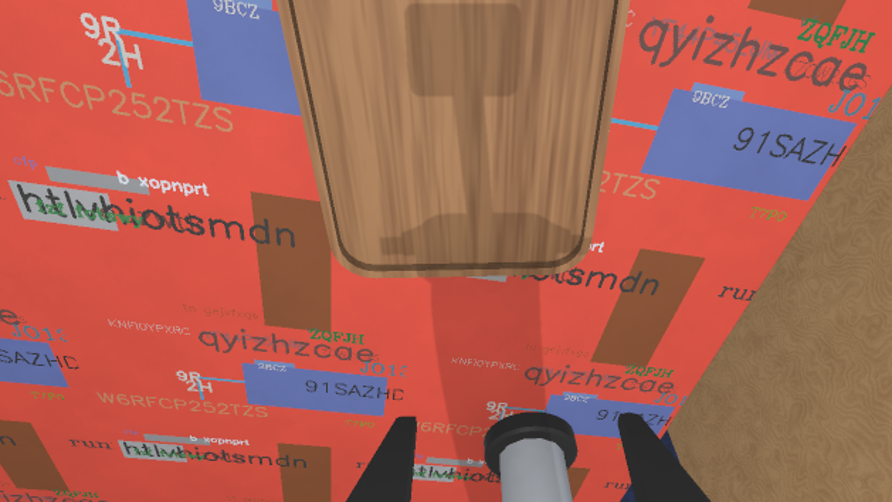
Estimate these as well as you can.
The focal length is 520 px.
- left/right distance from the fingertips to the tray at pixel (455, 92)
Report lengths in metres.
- Probably 0.020 metres to the left.
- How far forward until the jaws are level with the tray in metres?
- Close to 0.227 metres.
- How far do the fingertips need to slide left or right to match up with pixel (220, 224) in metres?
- Roughly 0.181 metres to the left.
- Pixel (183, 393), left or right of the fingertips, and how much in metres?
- 0.266 metres to the left, roughly.
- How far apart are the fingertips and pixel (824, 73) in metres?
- 0.303 metres.
